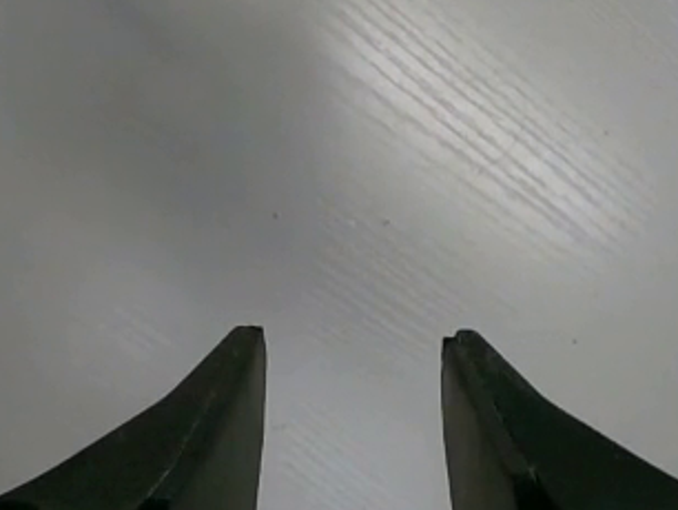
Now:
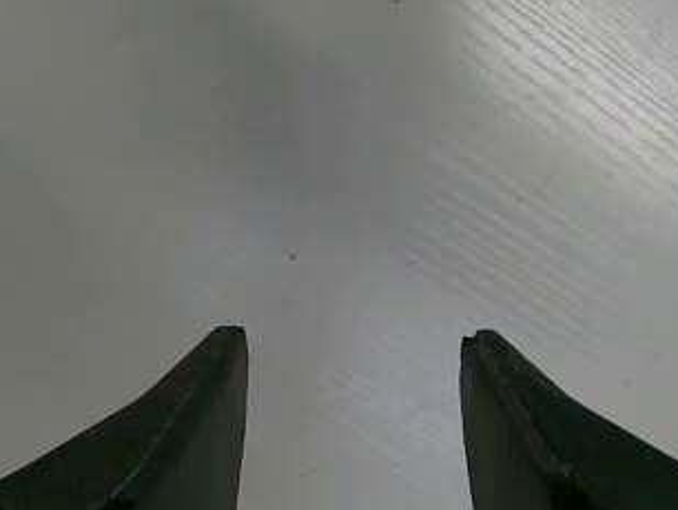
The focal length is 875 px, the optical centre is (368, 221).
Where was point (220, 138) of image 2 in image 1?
[212, 98]
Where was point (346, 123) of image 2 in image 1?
[331, 88]
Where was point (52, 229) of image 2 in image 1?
[39, 181]
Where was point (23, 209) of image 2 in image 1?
[11, 160]
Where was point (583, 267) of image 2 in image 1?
[538, 230]
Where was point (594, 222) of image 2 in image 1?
[549, 189]
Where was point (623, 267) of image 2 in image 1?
[573, 231]
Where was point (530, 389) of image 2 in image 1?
on the gripper
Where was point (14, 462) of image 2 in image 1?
out of view
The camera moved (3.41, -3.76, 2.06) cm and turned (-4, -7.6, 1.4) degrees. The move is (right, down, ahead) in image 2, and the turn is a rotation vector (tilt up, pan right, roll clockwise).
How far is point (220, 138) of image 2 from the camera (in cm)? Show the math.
Same point in image 1: (212, 98)
Lens distortion: small
Corrected for the turn = (212, 98) rotated by (4, 7.6, -1.4) degrees = (325, 40)
Disparity in x = 325 - 220 = 105 px
Pixels from centre = 325 - 368 = -43 px
Depth = (focal length * move right - pixels from centre * move ahead) / disparity = (875 * 3.41 - (-43) * 2.06) / 105 = (2983.75 - (-88.58)) / 105 = 3072.33 / 105 = 29.3 cm
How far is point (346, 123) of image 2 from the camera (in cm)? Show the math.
Same point in image 1: (331, 88)
Lens distortion: small
Corrected for the turn = (331, 88) rotated by (4, 7.6, -1.4) degrees = (444, 24)
Disparity in y = 24 - 123 = -99 px
Pixels from centre = 24 - 221 = -197 px
Depth = (focal length * move down - pixels from centre * move ahead) / disparity = (875 * (-3.76) - (-197) * 2.06) / (-99) = (-3290 - (-405.82)) / (-99) = -2884.18 / (-99) = 29.1 cm
